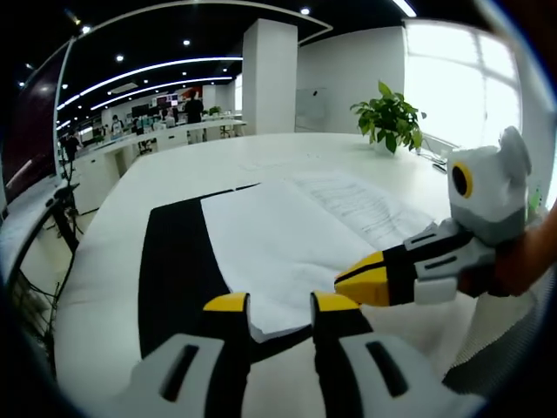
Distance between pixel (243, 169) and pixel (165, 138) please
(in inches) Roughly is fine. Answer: approximately 76in
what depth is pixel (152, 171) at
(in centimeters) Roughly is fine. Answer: approximately 53cm
